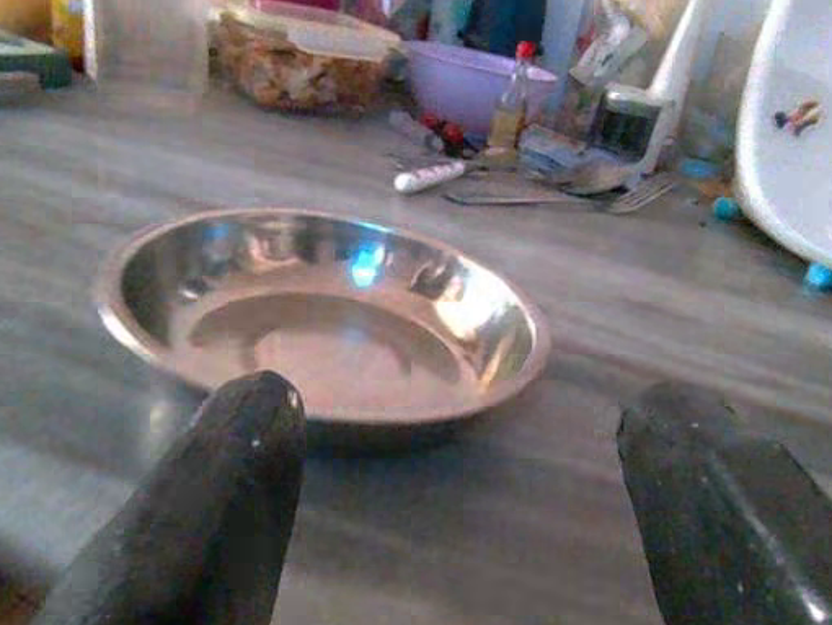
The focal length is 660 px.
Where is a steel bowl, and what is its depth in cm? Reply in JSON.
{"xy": [323, 322], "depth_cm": 23.9}
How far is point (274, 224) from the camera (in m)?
0.249
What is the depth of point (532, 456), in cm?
19.7
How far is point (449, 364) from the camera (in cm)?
23.1
